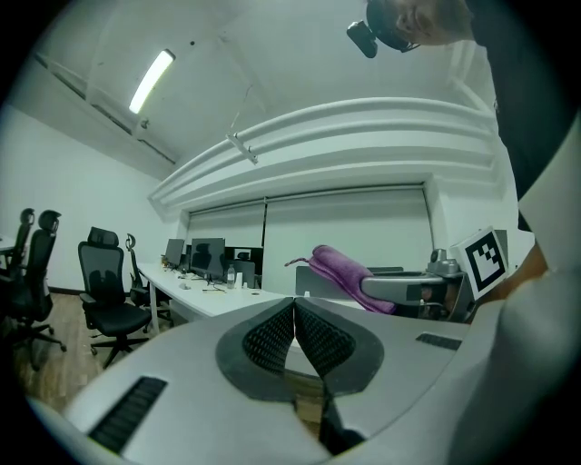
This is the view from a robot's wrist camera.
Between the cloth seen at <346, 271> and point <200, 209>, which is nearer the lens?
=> the cloth seen at <346, 271>
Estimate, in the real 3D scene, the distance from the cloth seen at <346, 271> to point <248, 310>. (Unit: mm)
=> 137 mm
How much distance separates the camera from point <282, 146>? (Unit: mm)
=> 1096 mm
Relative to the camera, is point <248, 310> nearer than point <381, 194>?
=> yes
